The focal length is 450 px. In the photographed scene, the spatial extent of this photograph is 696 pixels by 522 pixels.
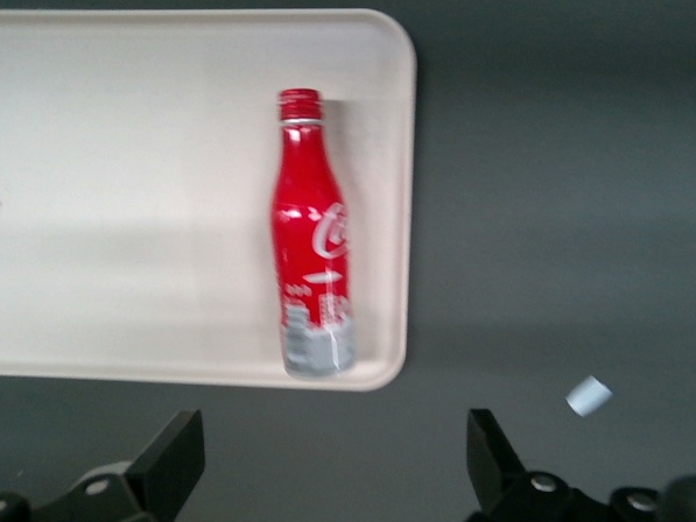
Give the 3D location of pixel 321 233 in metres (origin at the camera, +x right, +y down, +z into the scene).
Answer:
(-0.017, -0.017, 0.289)

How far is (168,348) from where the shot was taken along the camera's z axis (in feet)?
1.202

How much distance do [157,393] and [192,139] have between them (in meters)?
0.210

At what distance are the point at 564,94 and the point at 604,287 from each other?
0.471 ft

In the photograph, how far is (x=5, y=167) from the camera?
13.56 inches

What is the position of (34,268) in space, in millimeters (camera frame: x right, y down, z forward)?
(-249, 6, 360)

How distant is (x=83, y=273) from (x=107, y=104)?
0.433 ft

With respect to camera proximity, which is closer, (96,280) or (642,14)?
(642,14)

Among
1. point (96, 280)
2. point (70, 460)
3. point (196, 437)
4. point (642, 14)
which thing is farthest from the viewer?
point (70, 460)

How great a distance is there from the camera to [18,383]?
1.261 feet

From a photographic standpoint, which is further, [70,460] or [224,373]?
[70,460]

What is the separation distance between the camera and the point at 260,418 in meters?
0.375

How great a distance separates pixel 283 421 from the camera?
0.374 metres

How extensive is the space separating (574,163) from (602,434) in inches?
8.60

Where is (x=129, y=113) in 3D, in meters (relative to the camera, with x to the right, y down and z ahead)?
(-0.158, -0.107, 0.329)

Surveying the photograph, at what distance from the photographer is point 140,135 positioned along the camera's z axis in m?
0.332

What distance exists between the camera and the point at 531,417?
357mm

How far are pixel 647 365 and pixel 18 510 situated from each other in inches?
15.39

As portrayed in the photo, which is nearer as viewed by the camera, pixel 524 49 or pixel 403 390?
pixel 524 49

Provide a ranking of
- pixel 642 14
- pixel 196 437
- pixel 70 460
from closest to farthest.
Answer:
1. pixel 196 437
2. pixel 642 14
3. pixel 70 460

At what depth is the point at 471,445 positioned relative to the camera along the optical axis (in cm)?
13.1

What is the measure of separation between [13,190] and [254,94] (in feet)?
0.665

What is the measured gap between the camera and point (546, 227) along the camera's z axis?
1.068 ft
